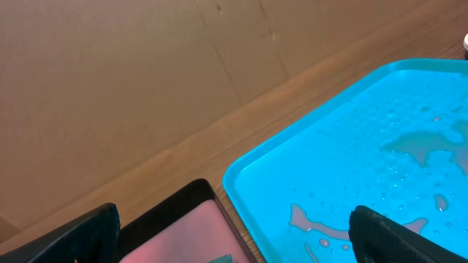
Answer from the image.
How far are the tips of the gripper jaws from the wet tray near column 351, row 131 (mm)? 322
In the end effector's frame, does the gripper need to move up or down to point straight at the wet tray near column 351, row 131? down
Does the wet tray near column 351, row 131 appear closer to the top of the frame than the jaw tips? yes
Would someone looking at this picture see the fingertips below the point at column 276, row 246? no
